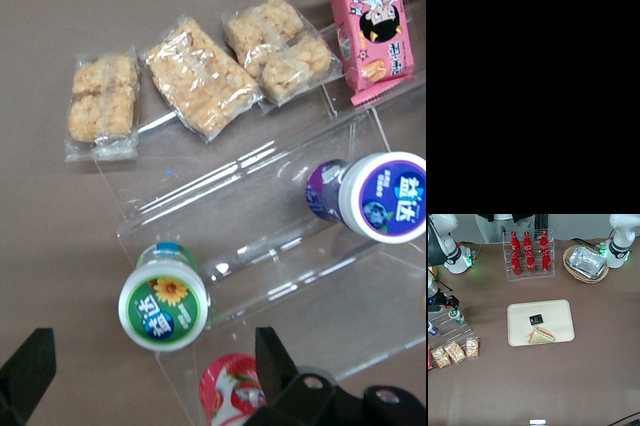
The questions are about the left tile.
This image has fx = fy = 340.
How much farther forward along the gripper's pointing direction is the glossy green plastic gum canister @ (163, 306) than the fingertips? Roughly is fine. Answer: Depth-wise, along the approach, the glossy green plastic gum canister @ (163, 306) lies in front of the fingers by 5cm.
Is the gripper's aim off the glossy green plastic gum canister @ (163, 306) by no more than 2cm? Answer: yes
